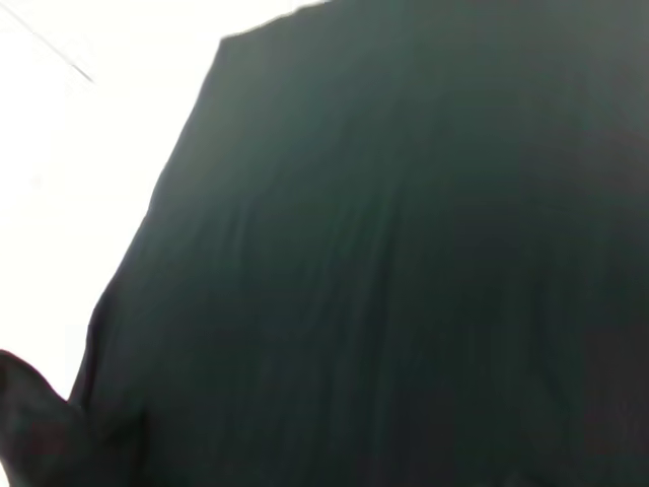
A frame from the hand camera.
Comparing the shirt at x=406, y=255 with the surface at x=2, y=135, the nearer to the camera is the shirt at x=406, y=255.
The camera sees the surface at x=209, y=143 at a depth of 61.8 cm.
Straight-line distance, the shirt at x=406, y=255 to the surface at x=440, y=469: 13.8 cm.
Taking depth into account, the surface at x=145, y=148 and the surface at x=362, y=415 are 46.4 cm apart.
The surface at x=111, y=424 has a depth from the camera of 47.5 cm.
The camera depth at the surface at x=362, y=415 is 35.7 cm.
